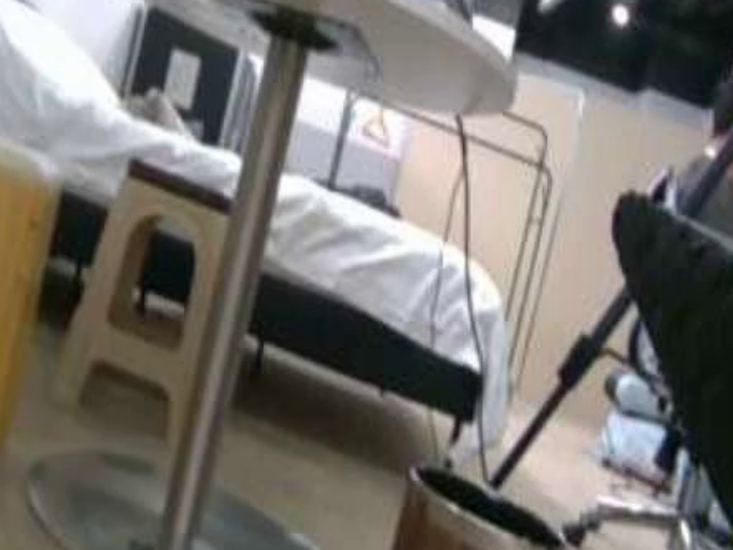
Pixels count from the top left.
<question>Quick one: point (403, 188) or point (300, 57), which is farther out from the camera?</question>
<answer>point (403, 188)</answer>
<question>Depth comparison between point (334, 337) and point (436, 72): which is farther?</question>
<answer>point (334, 337)</answer>
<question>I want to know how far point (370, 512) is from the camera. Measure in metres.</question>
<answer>1.82</answer>
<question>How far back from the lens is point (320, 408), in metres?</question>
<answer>2.62</answer>
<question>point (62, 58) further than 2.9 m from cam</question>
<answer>No</answer>
